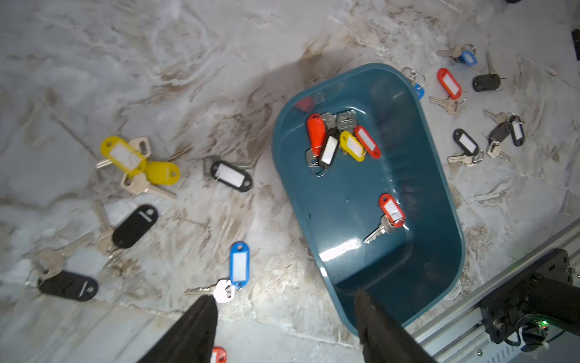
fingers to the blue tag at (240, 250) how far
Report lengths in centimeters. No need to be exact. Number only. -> 15
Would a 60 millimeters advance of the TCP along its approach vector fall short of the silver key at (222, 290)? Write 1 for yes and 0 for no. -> 1
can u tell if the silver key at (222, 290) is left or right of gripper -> left
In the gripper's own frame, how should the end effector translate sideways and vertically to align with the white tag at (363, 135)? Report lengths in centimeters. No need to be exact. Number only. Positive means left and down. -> [-10, -3]
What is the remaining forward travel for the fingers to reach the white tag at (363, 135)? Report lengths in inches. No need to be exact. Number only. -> 8
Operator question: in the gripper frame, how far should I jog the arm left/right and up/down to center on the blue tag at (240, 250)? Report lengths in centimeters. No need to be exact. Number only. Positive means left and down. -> [5, 7]
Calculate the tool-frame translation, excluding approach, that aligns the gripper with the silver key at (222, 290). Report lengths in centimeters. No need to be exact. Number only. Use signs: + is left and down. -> [7, 11]
